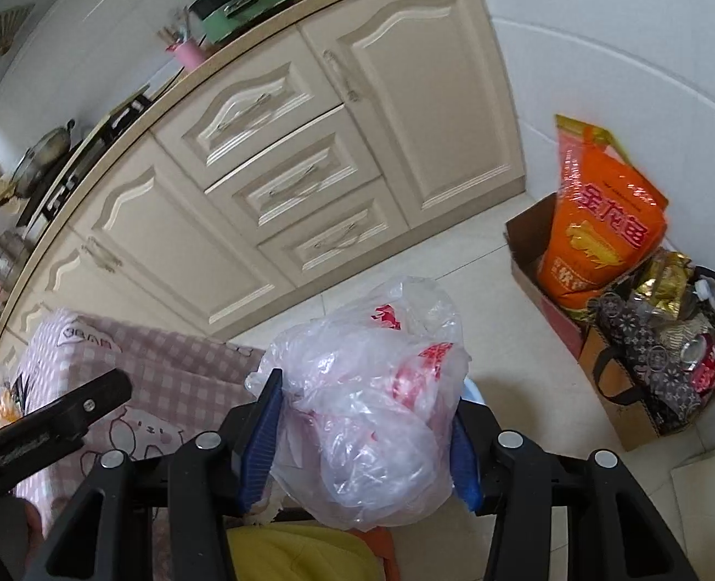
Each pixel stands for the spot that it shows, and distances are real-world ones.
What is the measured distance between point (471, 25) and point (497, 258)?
635mm

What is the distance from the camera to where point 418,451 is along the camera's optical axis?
9.5 cm

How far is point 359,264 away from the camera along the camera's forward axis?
1068 millimetres

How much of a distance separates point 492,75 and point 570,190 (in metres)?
0.367

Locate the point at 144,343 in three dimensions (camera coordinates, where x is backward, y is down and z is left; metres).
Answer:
(-0.361, 0.066, 0.268)

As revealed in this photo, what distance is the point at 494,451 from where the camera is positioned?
74 mm

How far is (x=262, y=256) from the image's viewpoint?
954 mm

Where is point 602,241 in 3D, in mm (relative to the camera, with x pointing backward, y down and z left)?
(-513, -93, -463)

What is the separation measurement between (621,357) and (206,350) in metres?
0.609

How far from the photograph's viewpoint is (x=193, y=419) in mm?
327

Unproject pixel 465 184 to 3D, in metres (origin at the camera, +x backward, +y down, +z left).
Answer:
(-0.913, -0.307, -0.312)

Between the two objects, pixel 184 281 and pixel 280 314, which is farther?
pixel 280 314

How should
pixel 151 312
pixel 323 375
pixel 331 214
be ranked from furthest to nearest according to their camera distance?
1. pixel 151 312
2. pixel 331 214
3. pixel 323 375

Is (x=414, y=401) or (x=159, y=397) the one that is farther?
(x=159, y=397)

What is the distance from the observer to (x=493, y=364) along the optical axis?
759mm

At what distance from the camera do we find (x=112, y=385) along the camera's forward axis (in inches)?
5.36

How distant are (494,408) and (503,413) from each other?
2.4 centimetres

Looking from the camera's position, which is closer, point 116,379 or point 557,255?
point 116,379

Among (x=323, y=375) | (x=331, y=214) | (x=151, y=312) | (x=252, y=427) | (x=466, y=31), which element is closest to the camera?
(x=252, y=427)

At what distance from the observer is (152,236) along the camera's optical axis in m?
0.807

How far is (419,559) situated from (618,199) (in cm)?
83.5

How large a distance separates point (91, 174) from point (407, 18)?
0.827 m

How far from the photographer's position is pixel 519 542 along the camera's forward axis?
44mm
